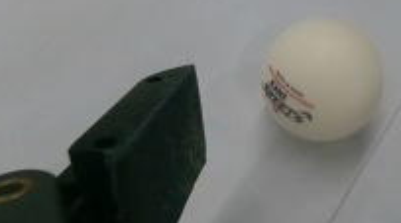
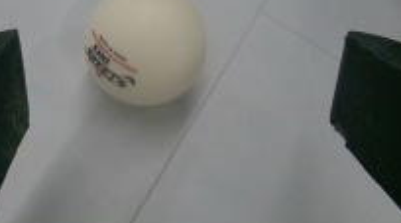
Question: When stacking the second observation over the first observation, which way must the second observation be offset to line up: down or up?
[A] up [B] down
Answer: [B] down

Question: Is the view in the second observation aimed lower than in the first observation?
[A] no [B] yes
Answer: [B] yes

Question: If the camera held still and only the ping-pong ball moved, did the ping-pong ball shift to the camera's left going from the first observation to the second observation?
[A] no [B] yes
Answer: [B] yes

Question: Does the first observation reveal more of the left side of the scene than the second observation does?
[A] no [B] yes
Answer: [B] yes

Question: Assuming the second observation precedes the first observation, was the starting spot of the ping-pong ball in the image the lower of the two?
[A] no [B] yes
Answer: [A] no

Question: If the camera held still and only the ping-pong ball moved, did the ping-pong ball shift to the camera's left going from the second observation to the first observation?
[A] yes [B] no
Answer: [B] no

